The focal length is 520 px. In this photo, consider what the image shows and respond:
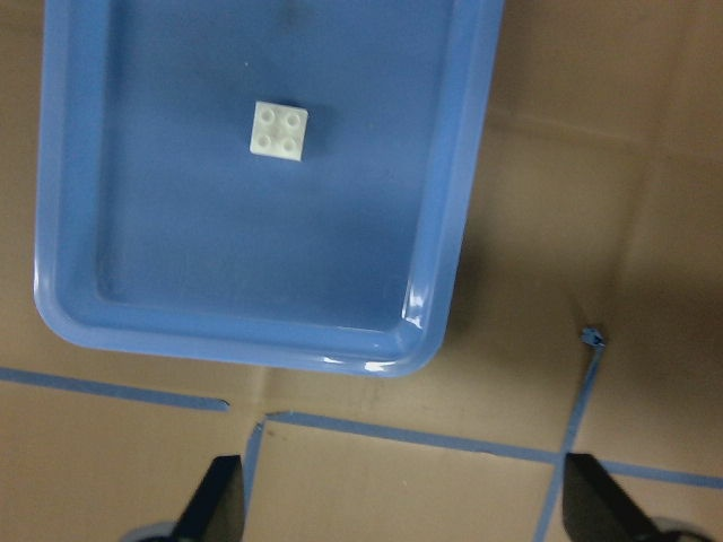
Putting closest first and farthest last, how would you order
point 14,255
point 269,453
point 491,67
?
point 491,67, point 14,255, point 269,453

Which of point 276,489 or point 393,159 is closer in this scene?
point 393,159

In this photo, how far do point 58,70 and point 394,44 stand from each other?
21.8 cm

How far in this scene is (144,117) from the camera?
360 mm

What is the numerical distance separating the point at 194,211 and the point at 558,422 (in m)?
0.34

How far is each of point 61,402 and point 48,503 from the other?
0.09m

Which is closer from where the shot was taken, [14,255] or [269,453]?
[14,255]

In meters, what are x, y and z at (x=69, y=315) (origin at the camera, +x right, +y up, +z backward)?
(-0.196, -0.030, -0.345)

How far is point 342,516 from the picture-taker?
0.44 meters

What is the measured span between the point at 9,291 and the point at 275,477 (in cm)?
24.3

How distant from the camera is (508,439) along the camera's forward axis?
435 mm

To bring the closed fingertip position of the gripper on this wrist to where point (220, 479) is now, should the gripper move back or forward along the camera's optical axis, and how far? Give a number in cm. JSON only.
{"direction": "back", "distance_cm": 3.1}

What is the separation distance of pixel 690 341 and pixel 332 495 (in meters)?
0.32

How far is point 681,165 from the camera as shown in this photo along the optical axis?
1.320ft

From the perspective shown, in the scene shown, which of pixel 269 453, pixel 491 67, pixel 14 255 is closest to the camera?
pixel 491 67

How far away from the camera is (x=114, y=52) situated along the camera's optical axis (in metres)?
0.35

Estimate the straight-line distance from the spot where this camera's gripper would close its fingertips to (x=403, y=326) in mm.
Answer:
230

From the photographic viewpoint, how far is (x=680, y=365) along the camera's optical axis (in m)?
0.43

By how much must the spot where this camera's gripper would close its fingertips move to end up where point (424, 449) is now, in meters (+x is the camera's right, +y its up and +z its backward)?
(0.036, -0.090, -0.270)

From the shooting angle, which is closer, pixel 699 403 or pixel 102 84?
pixel 102 84

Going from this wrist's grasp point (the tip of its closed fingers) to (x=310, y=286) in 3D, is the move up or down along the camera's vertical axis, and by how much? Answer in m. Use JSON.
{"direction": "up", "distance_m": 0.046}

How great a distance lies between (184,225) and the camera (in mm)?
376

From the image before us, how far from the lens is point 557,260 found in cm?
40.9

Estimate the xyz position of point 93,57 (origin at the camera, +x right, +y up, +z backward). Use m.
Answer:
(-0.180, 0.141, -0.344)

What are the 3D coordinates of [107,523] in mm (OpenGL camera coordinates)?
(-208, -204, -418)

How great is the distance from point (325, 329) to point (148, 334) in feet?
0.41

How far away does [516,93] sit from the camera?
381mm
